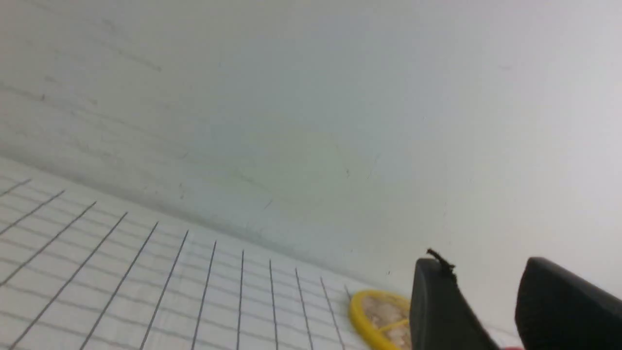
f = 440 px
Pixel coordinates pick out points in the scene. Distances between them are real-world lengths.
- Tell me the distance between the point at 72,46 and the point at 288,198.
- 384 millimetres
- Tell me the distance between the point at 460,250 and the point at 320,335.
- 369 millimetres
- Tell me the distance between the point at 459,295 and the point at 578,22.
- 798 millimetres
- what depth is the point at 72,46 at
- 611 millimetres
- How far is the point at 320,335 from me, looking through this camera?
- 584 millimetres
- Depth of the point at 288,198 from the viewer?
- 736 millimetres
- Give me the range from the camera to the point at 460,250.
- 828 millimetres
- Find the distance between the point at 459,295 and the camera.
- 96 millimetres
